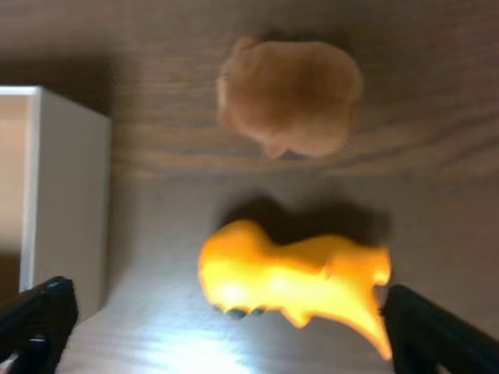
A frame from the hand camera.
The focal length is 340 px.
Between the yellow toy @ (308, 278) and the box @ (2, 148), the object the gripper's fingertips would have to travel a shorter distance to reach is the yellow toy.
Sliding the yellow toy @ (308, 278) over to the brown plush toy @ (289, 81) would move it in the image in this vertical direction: up.
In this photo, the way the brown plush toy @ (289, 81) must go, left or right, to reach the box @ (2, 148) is left.
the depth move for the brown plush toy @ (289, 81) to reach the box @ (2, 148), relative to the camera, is farther
